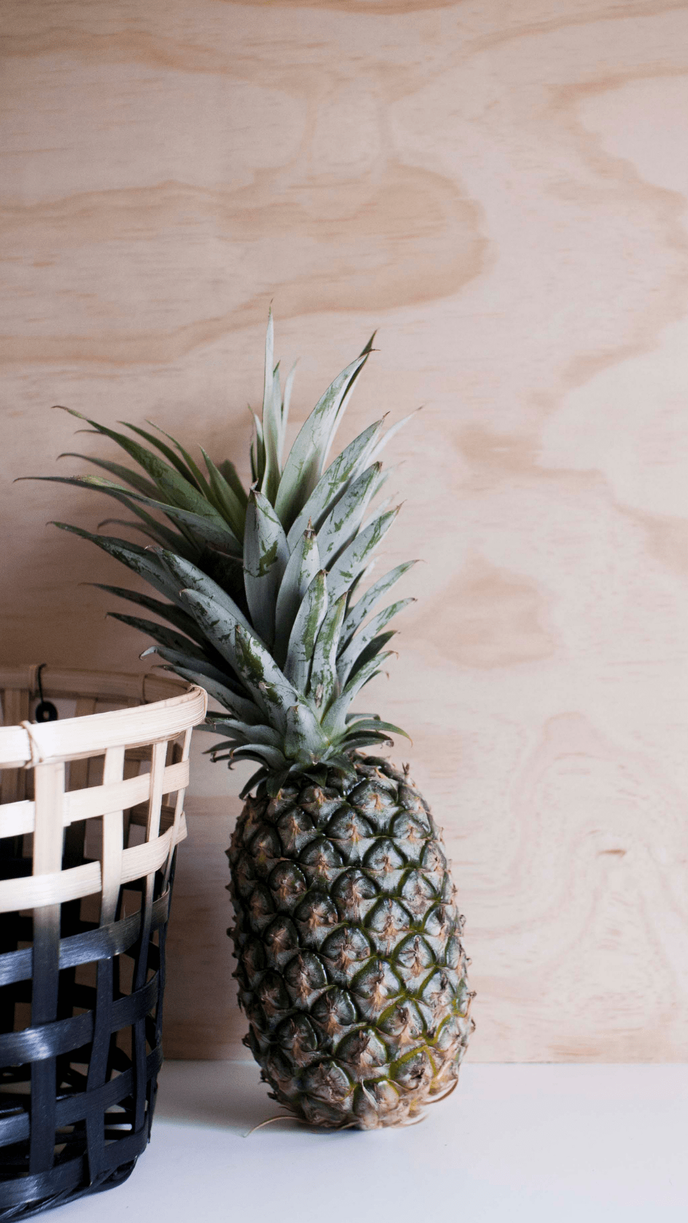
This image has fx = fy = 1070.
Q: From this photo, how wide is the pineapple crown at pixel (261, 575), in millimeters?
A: Approx. 137 millimeters.
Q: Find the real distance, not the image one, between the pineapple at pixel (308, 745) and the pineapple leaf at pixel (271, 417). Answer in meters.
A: Approx. 0.153 meters.
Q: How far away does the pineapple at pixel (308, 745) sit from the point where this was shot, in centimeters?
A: Approx. 47.8 centimeters.
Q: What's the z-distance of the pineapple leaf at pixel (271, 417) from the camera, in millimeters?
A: Approx. 501 millimeters.
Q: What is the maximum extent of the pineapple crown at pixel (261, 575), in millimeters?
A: Approx. 208 millimeters.
